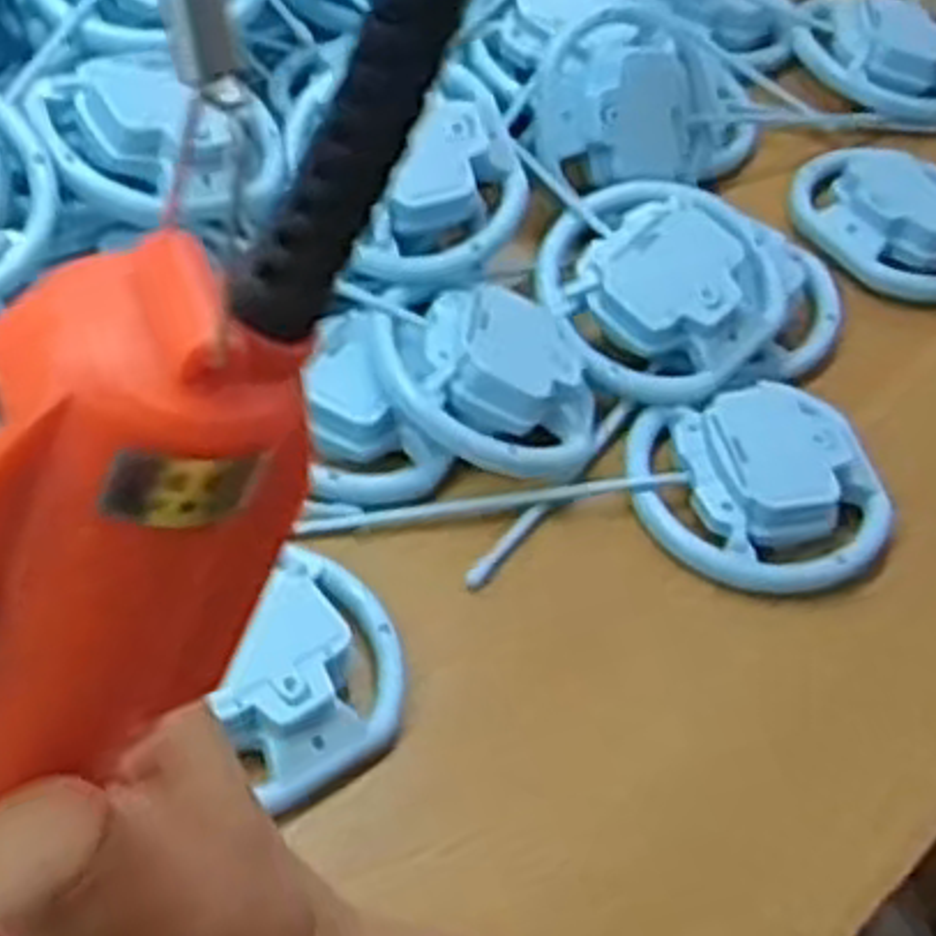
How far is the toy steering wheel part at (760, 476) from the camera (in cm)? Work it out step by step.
Endpoints: (629, 496), (891, 496)
Physical size ≈ 10.4 cm
Size in pixels = 891 − 629 = 262 px
Focal length ≈ 1400 px
Distance = focal length × physical size / size in pixels = 1400 × 10.4 / 262 = 55.6 cm
